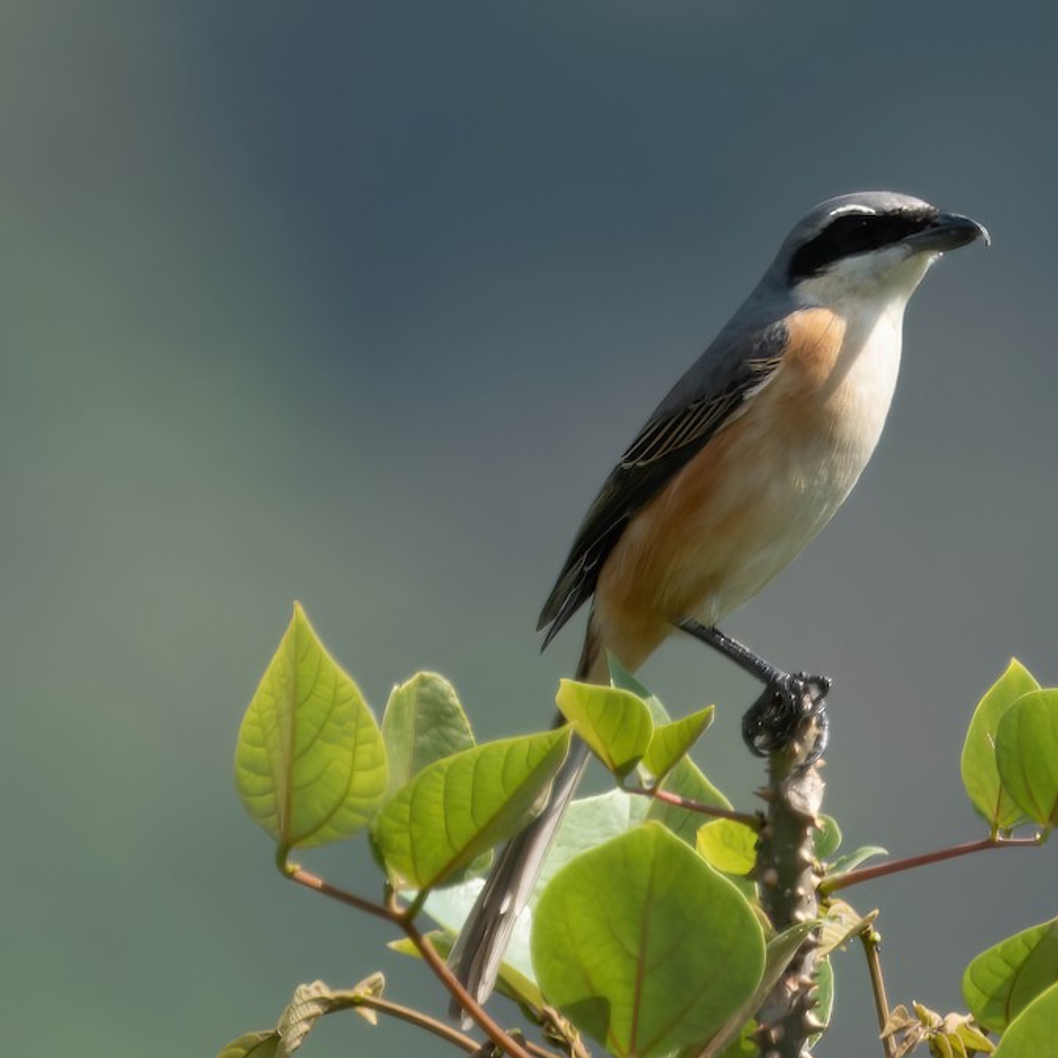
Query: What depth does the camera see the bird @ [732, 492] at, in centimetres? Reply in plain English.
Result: Along the camera's viewing axis, the bird @ [732, 492] is 73.0 cm out.
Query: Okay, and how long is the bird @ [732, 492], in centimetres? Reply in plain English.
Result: The object referred to as the bird @ [732, 492] is roughly 23.0 cm long.
